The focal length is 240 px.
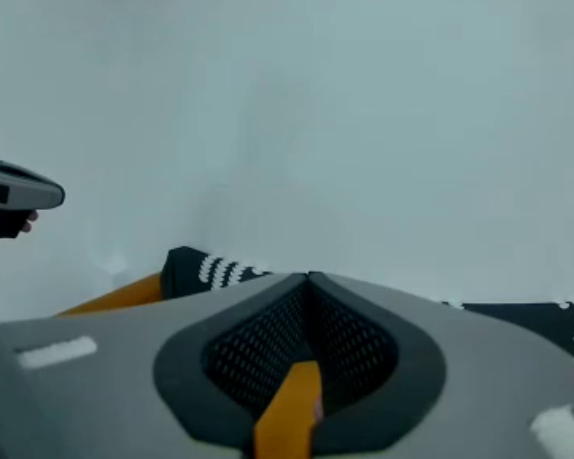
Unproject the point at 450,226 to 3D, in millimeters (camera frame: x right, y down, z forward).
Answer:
(471, 14, 618)

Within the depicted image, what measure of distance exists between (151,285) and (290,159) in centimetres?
72.7

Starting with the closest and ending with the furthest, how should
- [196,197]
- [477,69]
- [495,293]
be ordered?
[477,69]
[495,293]
[196,197]

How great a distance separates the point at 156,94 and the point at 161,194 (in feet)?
1.504

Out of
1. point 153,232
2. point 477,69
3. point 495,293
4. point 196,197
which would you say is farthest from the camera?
point 153,232

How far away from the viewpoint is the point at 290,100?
0.699 m

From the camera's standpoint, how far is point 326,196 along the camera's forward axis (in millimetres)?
739

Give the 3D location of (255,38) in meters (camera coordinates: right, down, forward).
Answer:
(-0.132, -0.670, 0.680)

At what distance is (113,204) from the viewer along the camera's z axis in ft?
3.896

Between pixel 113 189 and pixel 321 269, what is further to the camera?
pixel 113 189

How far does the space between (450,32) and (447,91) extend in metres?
0.193

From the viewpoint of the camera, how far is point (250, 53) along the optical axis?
0.703 metres

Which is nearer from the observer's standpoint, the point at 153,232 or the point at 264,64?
the point at 264,64

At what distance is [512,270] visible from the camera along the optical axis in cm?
57.6

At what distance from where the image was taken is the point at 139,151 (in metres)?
1.024

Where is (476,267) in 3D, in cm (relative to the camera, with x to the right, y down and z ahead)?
(55.7, 14.8, 61.9)

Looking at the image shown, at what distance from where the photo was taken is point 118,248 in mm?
1257

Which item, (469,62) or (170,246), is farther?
(170,246)

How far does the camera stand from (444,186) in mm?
595

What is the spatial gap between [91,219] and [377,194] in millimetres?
1479

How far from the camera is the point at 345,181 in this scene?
2.308ft

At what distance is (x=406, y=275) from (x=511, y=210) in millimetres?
370

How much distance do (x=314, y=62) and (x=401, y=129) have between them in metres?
0.355
